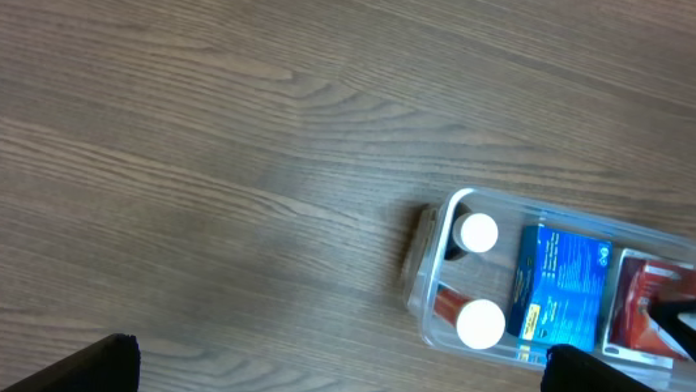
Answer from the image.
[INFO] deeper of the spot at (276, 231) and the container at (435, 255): spot at (276, 231)
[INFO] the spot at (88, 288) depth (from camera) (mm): 381
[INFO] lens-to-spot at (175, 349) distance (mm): 389
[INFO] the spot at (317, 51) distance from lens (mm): 427
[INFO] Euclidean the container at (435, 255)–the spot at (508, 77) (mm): 236
